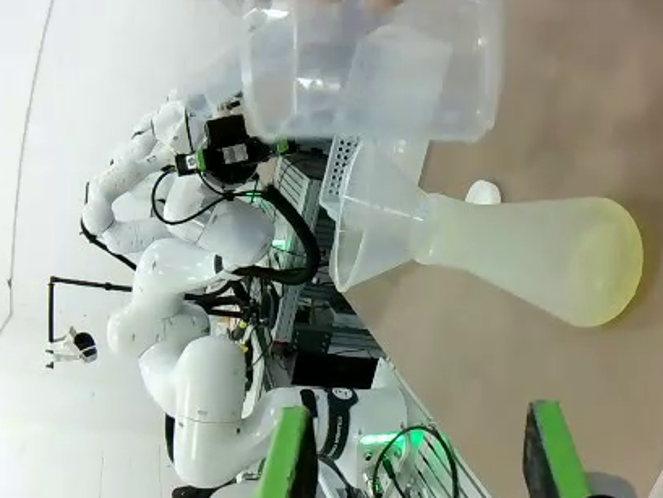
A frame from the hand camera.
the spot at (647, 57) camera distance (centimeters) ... 42.1
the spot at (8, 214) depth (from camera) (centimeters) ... 441.6
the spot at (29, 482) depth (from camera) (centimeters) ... 290.8
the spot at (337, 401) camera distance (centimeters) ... 95.8
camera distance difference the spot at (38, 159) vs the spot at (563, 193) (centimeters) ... 387.7
